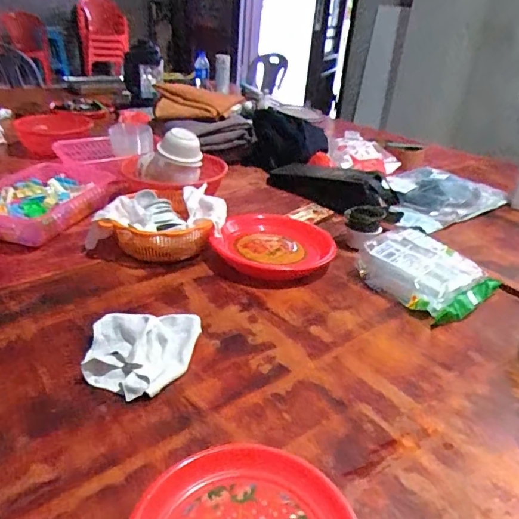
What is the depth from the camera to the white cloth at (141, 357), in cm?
69.9
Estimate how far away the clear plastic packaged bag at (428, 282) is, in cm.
92.9
